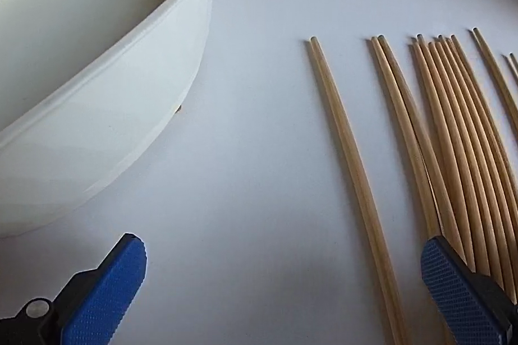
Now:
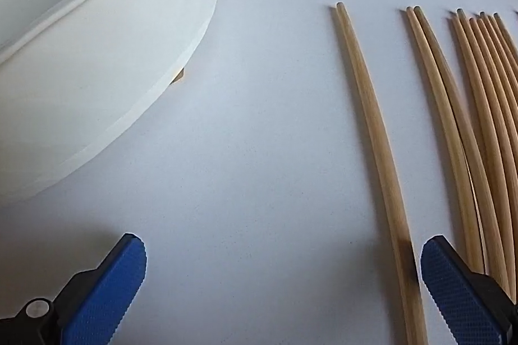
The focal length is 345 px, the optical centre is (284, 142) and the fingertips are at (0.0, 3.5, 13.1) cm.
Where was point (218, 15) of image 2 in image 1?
[206, 54]
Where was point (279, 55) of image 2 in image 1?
[263, 88]
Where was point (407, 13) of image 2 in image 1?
[372, 42]
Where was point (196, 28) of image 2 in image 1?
[191, 71]
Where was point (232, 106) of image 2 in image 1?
[224, 136]
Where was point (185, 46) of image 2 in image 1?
[184, 87]
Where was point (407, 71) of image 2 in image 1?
[374, 96]
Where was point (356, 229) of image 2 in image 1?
[338, 238]
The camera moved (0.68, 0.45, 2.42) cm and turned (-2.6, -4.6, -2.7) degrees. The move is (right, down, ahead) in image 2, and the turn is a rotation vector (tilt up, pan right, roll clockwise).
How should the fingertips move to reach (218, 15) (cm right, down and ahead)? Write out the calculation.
In image 1: (206, 54)
Lens distortion: too large to triangulate
Depth by eye ≈ 18.6 cm
Right of the camera ≈ -3.8 cm
Down from the camera ≈ -7.2 cm
Offset = (right, down, depth) − fingertips = (-3.8, -7.2, 18.6) − (0.0, 3.5, 13.1) = (-3.8, -10.7, 5.5) cm
Between the fingers? no
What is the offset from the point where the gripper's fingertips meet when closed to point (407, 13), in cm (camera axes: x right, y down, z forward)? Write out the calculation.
In image 1: (372, 42)
Lens distortion: too large to triangulate
Depth by eye ≈ 19.0 cm
Right of the camera ≈ 7.5 cm
Down from the camera ≈ -7.8 cm
Offset = (right, down, depth) − fingertips = (7.5, -7.8, 19.0) − (0.0, 3.5, 13.1) = (7.5, -11.3, 5.9) cm
Between the fingers? no
